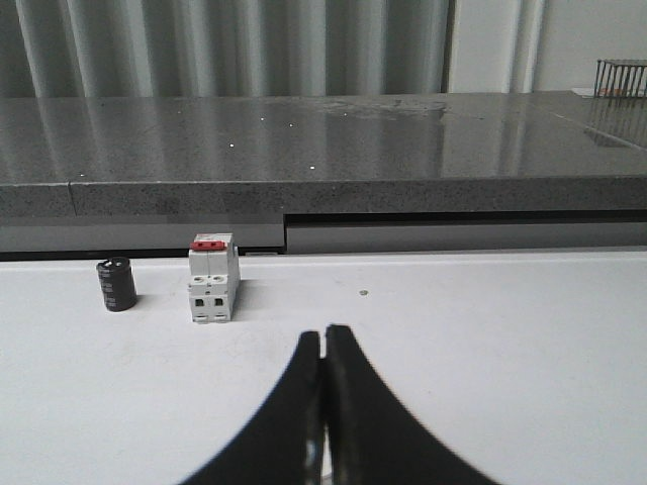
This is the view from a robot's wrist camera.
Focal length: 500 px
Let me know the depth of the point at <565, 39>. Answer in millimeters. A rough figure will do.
1075 mm
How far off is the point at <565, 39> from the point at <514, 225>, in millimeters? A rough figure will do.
697 mm
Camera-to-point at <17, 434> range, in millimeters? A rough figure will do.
345 mm
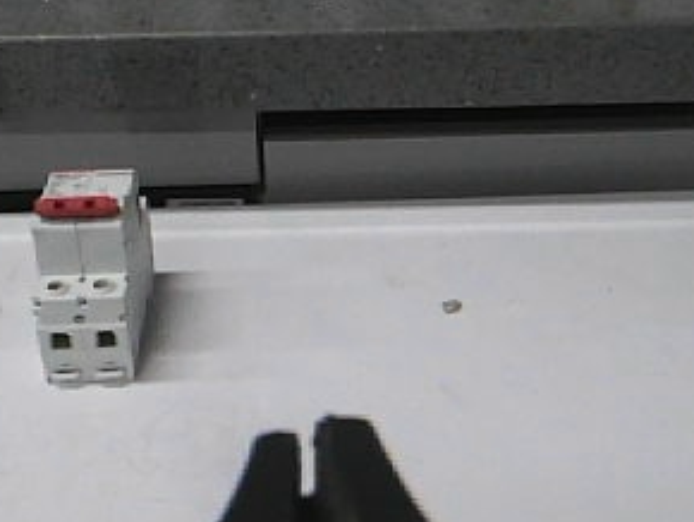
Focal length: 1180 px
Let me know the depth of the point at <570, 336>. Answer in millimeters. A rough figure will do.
490 mm
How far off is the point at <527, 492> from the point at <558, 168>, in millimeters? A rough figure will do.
213 mm
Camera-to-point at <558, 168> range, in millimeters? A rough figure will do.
582 mm
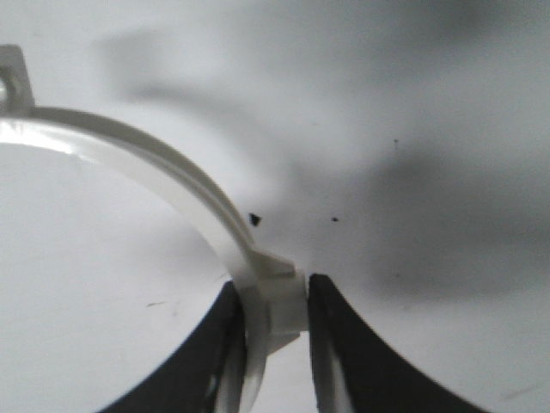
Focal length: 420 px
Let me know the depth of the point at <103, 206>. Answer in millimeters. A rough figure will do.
165 mm
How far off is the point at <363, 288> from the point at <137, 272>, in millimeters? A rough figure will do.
92 mm
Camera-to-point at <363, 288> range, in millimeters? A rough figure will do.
173 mm
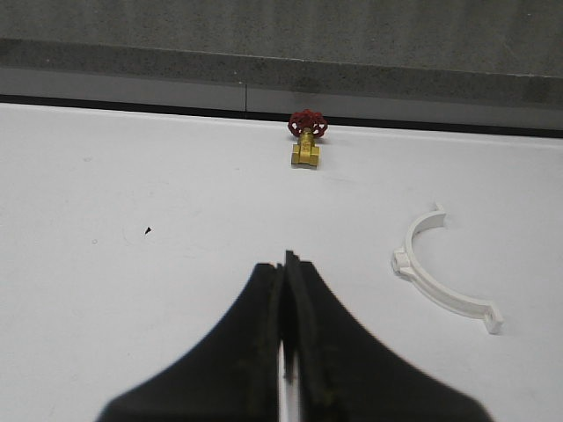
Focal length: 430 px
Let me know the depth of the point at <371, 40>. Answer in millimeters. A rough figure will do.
626 mm
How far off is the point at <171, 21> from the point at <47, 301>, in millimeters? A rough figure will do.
428 mm
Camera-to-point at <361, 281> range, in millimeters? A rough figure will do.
421 mm
